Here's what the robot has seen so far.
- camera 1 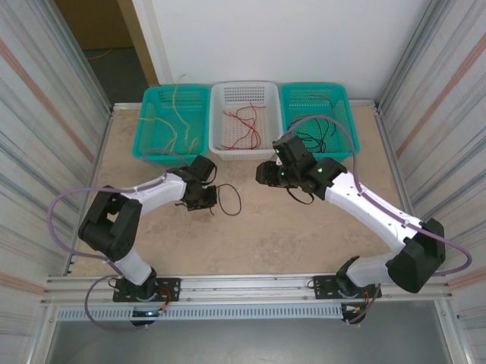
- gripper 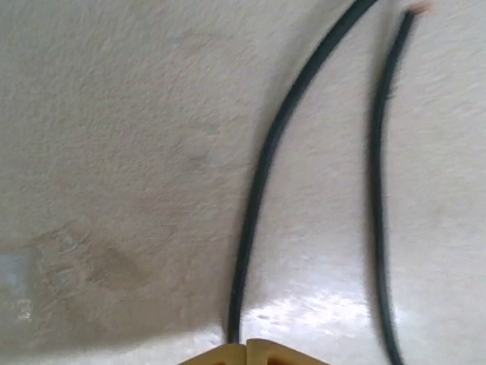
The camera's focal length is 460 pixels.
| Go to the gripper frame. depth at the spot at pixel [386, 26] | 10 centimetres. |
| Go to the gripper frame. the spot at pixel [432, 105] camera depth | 10 centimetres. |
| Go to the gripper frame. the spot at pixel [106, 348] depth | 10 centimetres. |
